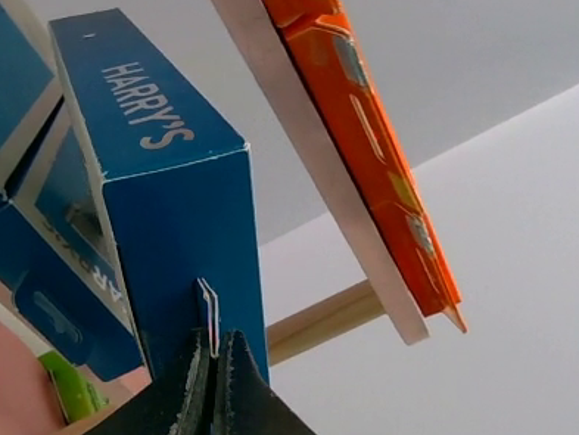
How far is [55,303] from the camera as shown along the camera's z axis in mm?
264

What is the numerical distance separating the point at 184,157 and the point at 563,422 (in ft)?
2.399

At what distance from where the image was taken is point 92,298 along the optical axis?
0.271 m

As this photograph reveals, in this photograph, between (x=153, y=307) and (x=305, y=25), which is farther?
(x=305, y=25)

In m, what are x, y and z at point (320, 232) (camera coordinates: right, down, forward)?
(0.048, 0.025, 0.943)

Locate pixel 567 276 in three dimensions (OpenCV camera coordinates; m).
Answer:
(0.366, 0.079, 0.789)

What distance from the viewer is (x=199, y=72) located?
679 mm

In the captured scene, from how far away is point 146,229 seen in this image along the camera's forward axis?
134 millimetres

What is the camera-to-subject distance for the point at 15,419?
451 millimetres

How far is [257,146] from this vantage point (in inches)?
31.28

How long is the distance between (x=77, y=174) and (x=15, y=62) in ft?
0.231

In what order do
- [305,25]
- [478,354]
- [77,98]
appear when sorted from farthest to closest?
[478,354] → [305,25] → [77,98]

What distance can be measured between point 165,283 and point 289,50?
0.133 m

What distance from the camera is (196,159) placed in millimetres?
131

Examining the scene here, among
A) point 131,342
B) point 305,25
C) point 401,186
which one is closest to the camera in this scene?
point 305,25

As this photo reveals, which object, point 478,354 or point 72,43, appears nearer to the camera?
point 72,43

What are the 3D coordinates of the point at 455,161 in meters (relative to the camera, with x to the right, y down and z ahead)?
(0.252, -0.084, 0.920)

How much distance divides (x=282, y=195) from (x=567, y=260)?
0.402m

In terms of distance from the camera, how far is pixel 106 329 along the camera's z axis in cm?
28.2

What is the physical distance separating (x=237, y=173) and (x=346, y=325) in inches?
12.29

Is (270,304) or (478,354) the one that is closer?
(478,354)

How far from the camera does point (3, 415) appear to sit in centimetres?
44.1

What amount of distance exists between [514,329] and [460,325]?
1.616 feet
